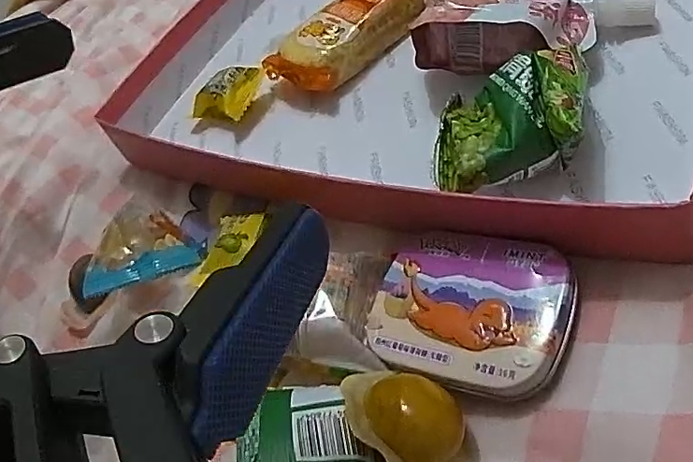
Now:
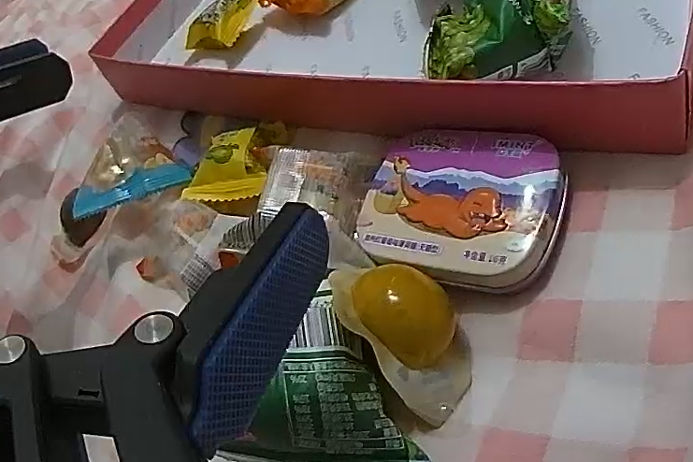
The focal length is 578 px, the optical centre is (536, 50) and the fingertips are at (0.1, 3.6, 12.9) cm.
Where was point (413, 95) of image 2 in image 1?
[424, 205]
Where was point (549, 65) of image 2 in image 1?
[560, 166]
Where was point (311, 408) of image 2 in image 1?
out of view
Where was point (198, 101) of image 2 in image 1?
[206, 179]
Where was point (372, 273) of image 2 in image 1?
[384, 381]
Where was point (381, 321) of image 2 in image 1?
[392, 429]
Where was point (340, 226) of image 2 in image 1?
[351, 329]
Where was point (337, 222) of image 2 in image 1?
[347, 323]
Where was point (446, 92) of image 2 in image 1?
[457, 204]
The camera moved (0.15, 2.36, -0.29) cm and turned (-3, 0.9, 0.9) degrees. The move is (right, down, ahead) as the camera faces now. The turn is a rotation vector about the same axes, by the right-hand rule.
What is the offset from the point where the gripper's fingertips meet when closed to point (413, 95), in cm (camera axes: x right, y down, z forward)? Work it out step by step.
Match in image 1: (424, 205)
Lens distortion: small
Corrected for the turn = (424, 205) rotated by (3, -0.9, -0.9) degrees = (418, 175)
Shift in y = 175 − 95 = 80 px
Pixels from centre = 175 − 50 = 125 px
Depth = (focal length × move down − pixels from centre × move ahead) / shift = (578 × 2.36 − 125 × (-0.29)) / 80 = (1364.08 − (-36.25)) / 80 = 1400.33 / 80 = 17.5 cm
Right of the camera = (x − centre x) × depth / focal length = (413 − 536) × 17.5 / 578 = -3.7 cm
Down from the camera = (y − centre y) × depth / focal length = (95 − 50) × 17.5 / 578 = 1.4 cm
From the fingertips = (right, down, depth) − fingertips = (-3.7, 1.4, 17.5) − (0.1, 3.6, 12.9) = (-3.8, -2.2, 4.6) cm
Between the fingers? no
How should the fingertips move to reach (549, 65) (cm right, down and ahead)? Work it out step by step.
Match in image 1: (560, 166)
Lens distortion: small
Corrected for the turn = (560, 166) rotated by (3, -0.9, -0.9) degrees = (552, 134)
Shift in y = 134 − 65 = 69 px
Pixels from centre = 134 − 50 = 84 px
Depth = (focal length × move down − pixels from centre × move ahead) / shift = (578 × 2.36 − 84 × (-0.29)) / 69 = (1364.08 − (-24.36)) / 69 = 1388.44 / 69 = 20.1 cm
Right of the camera = (x − centre x) × depth / focal length = (549 − 536) × 20.1 / 578 = 0.5 cm
Down from the camera = (y − centre y) × depth / focal length = (65 − 50) × 20.1 / 578 = 0.5 cm
From the fingertips = (right, down, depth) − fingertips = (0.5, 0.5, 20.1) − (0.1, 3.6, 12.9) = (0.4, -3.1, 7.2) cm
Between the fingers? no
